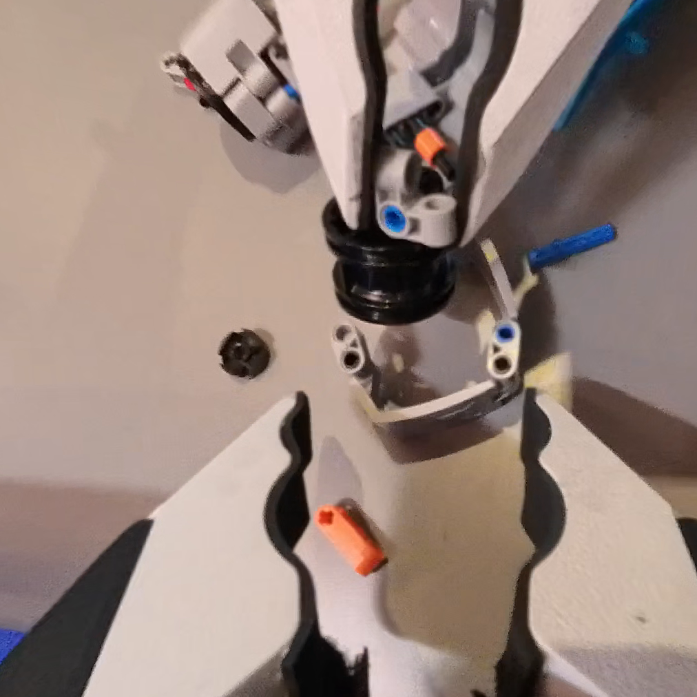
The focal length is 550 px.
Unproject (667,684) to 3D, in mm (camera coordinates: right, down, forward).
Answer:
(38, 40, 55)

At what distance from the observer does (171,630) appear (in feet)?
0.230

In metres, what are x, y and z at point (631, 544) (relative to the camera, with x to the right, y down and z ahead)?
(0.044, 0.030, 0.076)

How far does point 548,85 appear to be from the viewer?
99 millimetres

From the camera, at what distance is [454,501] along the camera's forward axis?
151 mm

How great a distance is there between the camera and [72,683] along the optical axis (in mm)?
64

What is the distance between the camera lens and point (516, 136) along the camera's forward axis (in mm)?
104

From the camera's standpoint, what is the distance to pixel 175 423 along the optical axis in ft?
0.629

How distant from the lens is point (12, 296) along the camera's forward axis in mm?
233

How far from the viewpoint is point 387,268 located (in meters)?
0.123

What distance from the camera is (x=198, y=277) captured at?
20.6 centimetres
